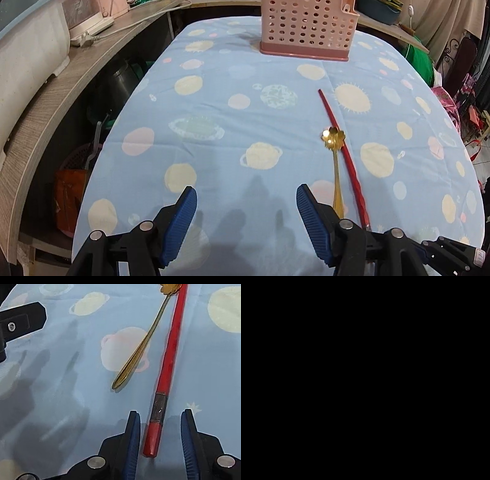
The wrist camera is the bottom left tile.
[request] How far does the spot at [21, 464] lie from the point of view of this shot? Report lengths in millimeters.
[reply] 170 millimeters.
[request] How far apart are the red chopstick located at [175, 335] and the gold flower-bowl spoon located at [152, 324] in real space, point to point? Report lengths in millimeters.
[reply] 26 millimeters.
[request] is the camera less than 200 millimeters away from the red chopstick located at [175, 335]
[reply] Yep.
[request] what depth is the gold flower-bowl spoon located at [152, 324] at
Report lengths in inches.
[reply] 6.9 inches.
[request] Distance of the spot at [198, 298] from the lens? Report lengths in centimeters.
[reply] 16.8 centimeters.
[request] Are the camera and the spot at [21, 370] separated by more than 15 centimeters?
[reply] Yep.
